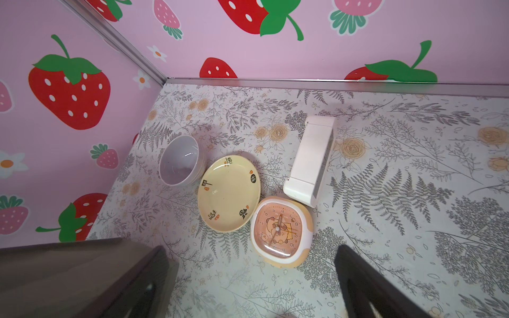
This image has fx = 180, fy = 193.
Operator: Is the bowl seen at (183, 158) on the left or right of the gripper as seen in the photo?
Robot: left
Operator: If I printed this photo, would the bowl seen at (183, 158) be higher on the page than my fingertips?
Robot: yes
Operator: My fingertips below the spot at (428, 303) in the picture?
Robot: no
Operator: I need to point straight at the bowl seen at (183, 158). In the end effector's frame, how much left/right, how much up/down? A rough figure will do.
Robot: left: 17 centimetres, then down: 11 centimetres
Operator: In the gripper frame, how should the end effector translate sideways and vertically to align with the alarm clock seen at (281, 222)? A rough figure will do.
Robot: right: 5 centimetres, then down: 14 centimetres
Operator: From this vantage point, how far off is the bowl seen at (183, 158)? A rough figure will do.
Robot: 44 centimetres
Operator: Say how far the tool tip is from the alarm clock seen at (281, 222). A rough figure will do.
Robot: 22 centimetres
